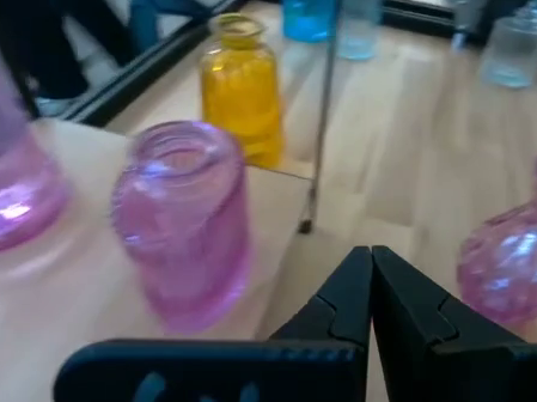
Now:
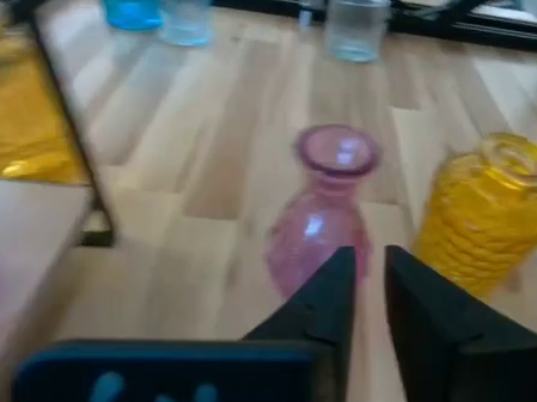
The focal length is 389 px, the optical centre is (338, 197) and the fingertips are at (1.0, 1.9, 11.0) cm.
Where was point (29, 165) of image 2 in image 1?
[247, 151]
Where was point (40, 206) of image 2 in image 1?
[269, 190]
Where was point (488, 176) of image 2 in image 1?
out of view
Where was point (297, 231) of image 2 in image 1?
[503, 249]
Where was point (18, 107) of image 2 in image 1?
[250, 103]
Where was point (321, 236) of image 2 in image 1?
[533, 255]
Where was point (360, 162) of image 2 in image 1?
out of view
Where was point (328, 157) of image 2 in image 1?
out of view
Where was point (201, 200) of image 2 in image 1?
[379, 203]
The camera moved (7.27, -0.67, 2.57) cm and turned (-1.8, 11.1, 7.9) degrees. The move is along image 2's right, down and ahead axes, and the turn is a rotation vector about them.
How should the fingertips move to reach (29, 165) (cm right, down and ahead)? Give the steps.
Match in image 1: (247, 151)
Lens distortion: small
Corrected for the turn = (247, 151) rotated by (1.8, -11.1, -7.9) degrees = (155, 154)
Parallax in x = 155 - 29 = 126 px
Pixels from centre = 155 - 338 = -183 px
Depth = (focal length * move right - pixels from centre * move ahead) / parallax = (389 * 7.27 - (-183) * 2.57) / 126 = (2828.03 - (-470.31)) / 126 = 3298.34 / 126 = 26.2 cm
Right of the camera ~ -21.1 cm
Down from the camera ~ -2.2 cm
From the fingertips = (right, down, depth) - fingertips = (-21.1, -2.2, 26.2) - (1.0, 1.9, 11.0) = (-22.1, -4.1, 15.2) cm
Between the fingers? no
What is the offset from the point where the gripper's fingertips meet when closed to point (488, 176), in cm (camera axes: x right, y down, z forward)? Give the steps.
Match in image 1: out of view, so can't triangulate
Estimated depth ~ 20.4 cm
Right of the camera = (x - centre x) * depth / focal length = (488 - 338) * 20.4 / 389 = 7.9 cm
Down from the camera = (y - centre y) * depth / focal length = (176 - 197) * 20.4 / 389 = -1.1 cm
From the fingertips = (right, down, depth) - fingertips = (7.9, -1.1, 20.4) - (1.0, 1.9, 11.0) = (6.9, -3.0, 9.4) cm
Between the fingers? no
